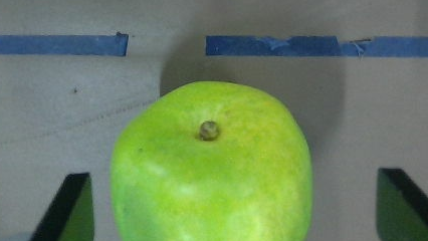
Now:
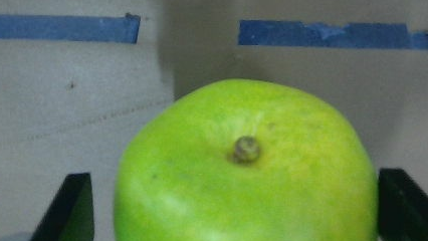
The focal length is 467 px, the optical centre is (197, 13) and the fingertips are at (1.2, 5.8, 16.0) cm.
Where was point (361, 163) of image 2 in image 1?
[291, 134]
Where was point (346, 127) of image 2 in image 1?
[282, 110]
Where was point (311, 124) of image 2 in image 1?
[257, 109]
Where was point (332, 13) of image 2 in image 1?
[277, 29]
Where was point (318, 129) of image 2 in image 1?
[261, 112]
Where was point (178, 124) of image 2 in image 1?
[157, 114]
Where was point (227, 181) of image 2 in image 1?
[193, 150]
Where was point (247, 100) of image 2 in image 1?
[210, 95]
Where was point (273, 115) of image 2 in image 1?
[230, 105]
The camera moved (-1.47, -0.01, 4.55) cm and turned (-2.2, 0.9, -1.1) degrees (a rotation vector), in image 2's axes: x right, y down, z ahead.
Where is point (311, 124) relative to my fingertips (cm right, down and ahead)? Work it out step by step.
In image 1: (257, 109)
Lens distortion: small
Without the rotation = (257, 109) rotated by (2.2, -0.9, 1.1) degrees = (247, 91)
Parallax in x = 247 - 311 = -64 px
Pixels from centre = 247 - 197 = 50 px
Depth = (focal length × move right - pixels from centre × move ahead) / parallax = (467 × (-1.47) - 50 × 4.55) / (-64) = (-686.49 - 227.5) / (-64) = -913.99 / (-64) = 14.3 cm
Right of the camera = (x - centre x) × depth / focal length = (311 - 197) × 14.3 / 467 = 3.5 cm
Down from the camera = (y - centre y) × depth / focal length = (124 - 13) × 14.3 / 467 = 3.4 cm
From the fingertips = (right, down, depth) - fingertips = (3.5, 3.4, 14.3) - (1.2, 5.8, 16.0) = (2.3, -2.4, -1.7) cm
Would the fingertips close on that exact spot? no
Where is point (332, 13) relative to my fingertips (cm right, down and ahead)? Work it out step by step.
In image 1: (277, 29)
Lens distortion: small
Without the rotation = (277, 29) rotated by (2.2, -0.9, 1.1) degrees = (269, 13)
Parallax in x = 269 - 332 = -63 px
Pixels from centre = 269 - 197 = 72 px
Depth = (focal length × move right - pixels from centre × move ahead) / parallax = (467 × (-1.47) - 72 × 4.55) / (-63) = (-686.49 - 327.6) / (-63) = -1014.09 / (-63) = 16.1 cm
Right of the camera = (x - centre x) × depth / focal length = (332 - 197) × 16.1 / 467 = 4.7 cm
Down from the camera = (y - centre y) × depth / focal length = (13 - 13) × 16.1 / 467 = 0.0 cm
From the fingertips = (right, down, depth) - fingertips = (4.7, 0.0, 16.1) - (1.2, 5.8, 16.0) = (3.5, -5.8, 0.1) cm
Would the fingertips close on that exact spot? no
